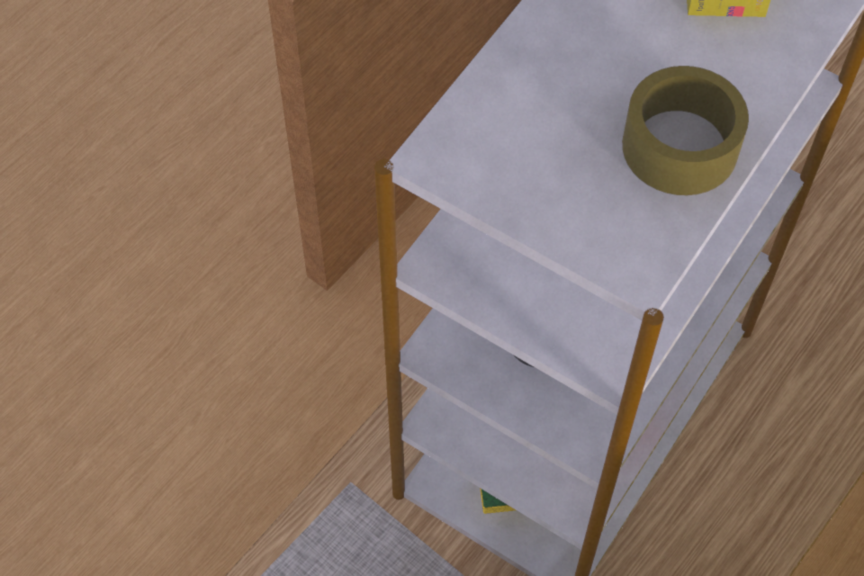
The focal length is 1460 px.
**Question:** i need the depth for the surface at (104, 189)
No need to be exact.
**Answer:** 315 cm

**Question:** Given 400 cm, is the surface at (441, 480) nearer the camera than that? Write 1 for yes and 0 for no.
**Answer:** 1

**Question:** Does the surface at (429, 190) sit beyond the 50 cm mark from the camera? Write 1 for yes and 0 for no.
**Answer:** 1

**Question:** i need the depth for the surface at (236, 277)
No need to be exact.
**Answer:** 304 cm

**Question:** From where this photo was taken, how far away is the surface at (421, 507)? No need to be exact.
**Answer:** 183 cm

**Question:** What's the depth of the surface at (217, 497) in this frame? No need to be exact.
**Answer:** 280 cm

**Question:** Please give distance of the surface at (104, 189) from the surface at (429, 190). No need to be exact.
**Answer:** 207 cm

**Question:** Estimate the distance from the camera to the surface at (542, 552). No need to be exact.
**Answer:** 179 cm

